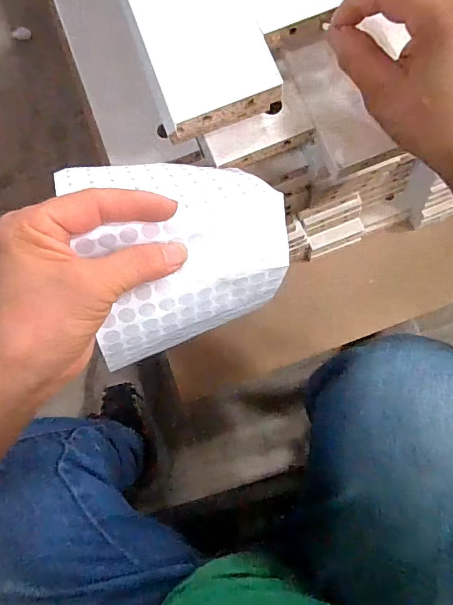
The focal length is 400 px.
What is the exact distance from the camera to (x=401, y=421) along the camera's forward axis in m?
0.239

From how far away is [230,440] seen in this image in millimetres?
692

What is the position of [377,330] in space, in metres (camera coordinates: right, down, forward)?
(0.214, 0.040, 0.574)

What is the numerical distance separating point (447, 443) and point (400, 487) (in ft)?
0.132

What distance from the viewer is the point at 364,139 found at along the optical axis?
27.8 centimetres

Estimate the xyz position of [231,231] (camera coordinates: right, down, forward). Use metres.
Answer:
(0.003, -0.040, 0.232)

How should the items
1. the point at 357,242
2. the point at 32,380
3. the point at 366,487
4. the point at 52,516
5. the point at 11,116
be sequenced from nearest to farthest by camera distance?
the point at 32,380 < the point at 366,487 < the point at 52,516 < the point at 357,242 < the point at 11,116

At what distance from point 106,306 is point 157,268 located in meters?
0.033

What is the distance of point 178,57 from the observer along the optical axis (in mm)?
271

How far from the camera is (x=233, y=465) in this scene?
68.9 centimetres

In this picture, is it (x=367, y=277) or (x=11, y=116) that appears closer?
(x=367, y=277)

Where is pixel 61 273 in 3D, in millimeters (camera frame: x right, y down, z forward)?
(-75, -13, 183)

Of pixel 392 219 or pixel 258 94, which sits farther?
pixel 392 219

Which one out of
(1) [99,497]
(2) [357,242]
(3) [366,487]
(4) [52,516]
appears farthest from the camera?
(2) [357,242]

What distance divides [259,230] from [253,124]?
10.0 cm

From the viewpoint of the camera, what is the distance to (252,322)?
23.59 inches

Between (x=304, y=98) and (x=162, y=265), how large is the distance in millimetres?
173

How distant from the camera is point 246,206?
23.2 cm

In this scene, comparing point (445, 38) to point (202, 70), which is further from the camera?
point (202, 70)

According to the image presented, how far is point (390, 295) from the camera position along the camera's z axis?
575 mm

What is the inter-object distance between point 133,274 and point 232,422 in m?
0.541

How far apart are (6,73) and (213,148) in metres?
0.815

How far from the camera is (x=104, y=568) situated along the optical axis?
1.023ft
